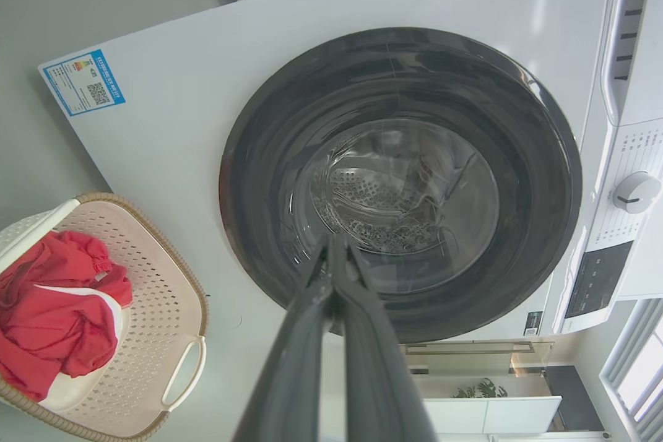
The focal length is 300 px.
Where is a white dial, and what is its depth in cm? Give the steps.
Position in the image: (636, 192)
Opposite edges: (623, 210), (648, 174)
Span in the image = √((648 - 623)² + (210 - 174)²) = 44 px
Actual span ≈ 5.5 cm
Distance from the camera = focal length · actual span / span in the image = 300 · 5.5 / 44 = 37.5 cm
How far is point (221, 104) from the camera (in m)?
0.398
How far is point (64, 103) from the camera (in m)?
0.424
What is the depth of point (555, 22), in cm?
31.1
